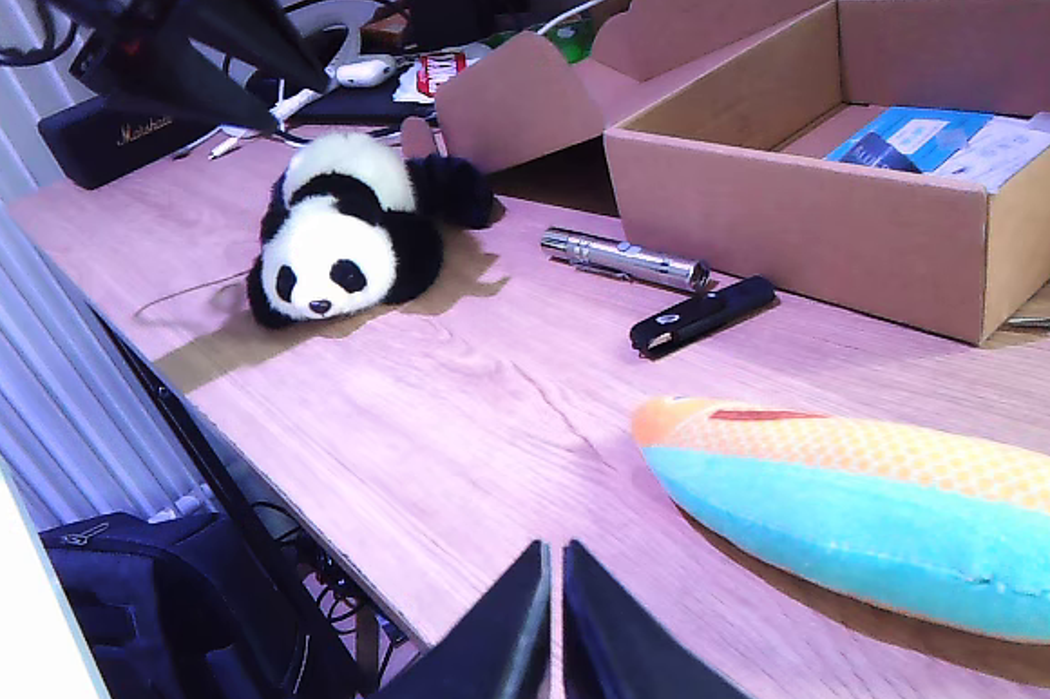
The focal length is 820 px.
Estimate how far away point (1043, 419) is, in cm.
29.2
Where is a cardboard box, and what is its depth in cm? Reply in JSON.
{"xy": [717, 89], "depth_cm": 47.8}
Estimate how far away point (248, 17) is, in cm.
39.4
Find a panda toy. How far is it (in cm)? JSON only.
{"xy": [352, 239], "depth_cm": 46.6}
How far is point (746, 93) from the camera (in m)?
0.495
